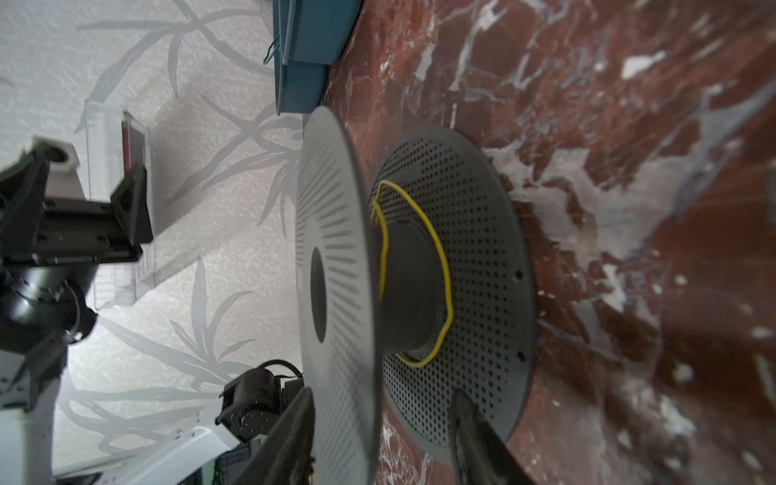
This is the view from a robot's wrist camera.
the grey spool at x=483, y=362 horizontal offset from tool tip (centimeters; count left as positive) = -5
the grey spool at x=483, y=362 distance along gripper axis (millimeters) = 29
